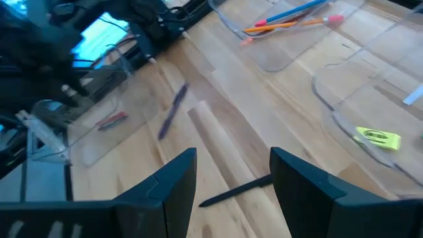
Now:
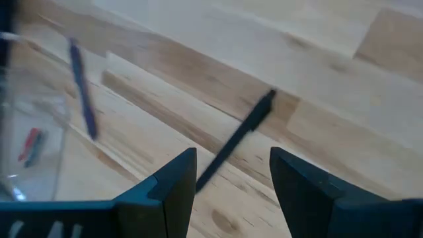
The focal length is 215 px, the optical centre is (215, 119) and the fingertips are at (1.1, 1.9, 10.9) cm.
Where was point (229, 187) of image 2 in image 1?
[226, 214]
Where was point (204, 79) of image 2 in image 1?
[249, 144]
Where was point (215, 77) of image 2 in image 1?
[256, 148]
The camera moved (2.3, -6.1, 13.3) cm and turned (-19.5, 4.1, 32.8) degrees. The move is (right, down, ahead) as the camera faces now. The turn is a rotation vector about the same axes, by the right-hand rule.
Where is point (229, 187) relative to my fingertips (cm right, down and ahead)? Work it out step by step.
In image 1: (226, 214)
Lens distortion: small
With the camera's turn undone = (226, 214) rotated by (19.5, -4.1, -32.8) degrees = (237, 124)
Shift in y = 124 − 187 = -63 px
Pixels from centre = 124 − 119 = 5 px
Depth = (focal length × move down − pixels from centre × move ahead) ÷ shift = (215 × (-6.1) − 5 × 13.3) ÷ (-63) = (-1311.5 − 66.5) ÷ (-63) = -1378 ÷ (-63) = 21.9 cm
Right of the camera = (x − centre x) × depth ÷ focal length = (229 − 215) × 21.9 ÷ 215 = 1.4 cm
Down from the camera = (y − centre y) × depth ÷ focal length = (187 − 119) × 21.9 ÷ 215 = 6.9 cm
From the fingertips = (right, down, depth) − fingertips = (1.4, 6.9, 21.9) − (1.1, 1.9, 10.9) = (0.3, 5.0, 11.0) cm
Between the fingers? no
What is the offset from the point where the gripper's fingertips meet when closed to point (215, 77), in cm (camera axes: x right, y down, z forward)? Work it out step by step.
In image 1: (256, 148)
Lens distortion: small
With the camera's turn undone = (256, 148) rotated by (19.5, -4.1, -32.8) degrees = (230, 55)
Shift in y = 55 − 77 = -22 px
Pixels from centre = 55 − 119 = -64 px
Depth = (focal length × move down − pixels from centre × move ahead) ÷ shift = (215 × (-6.1) − (-64) × 13.3) ÷ (-22) = (-1311.5 − (-851.2)) ÷ (-22) = -460.3 ÷ (-22) = 20.9 cm
Right of the camera = (x − centre x) × depth ÷ focal length = (215 − 215) × 20.9 ÷ 215 = 0.0 cm
Down from the camera = (y − centre y) × depth ÷ focal length = (77 − 119) × 20.9 ÷ 215 = -4.1 cm
From the fingertips = (right, down, depth) − fingertips = (0.0, -4.1, 20.9) − (1.1, 1.9, 10.9) = (-1.1, -6.0, 10.0) cm
Between the fingers? no
